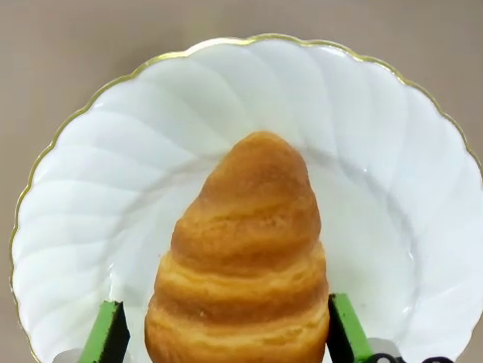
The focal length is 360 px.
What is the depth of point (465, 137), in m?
0.127
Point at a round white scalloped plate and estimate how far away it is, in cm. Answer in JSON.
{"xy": [187, 109], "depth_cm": 12.0}
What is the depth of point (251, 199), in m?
0.109
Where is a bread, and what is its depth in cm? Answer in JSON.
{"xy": [238, 280], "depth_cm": 11.0}
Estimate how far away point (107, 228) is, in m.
0.138
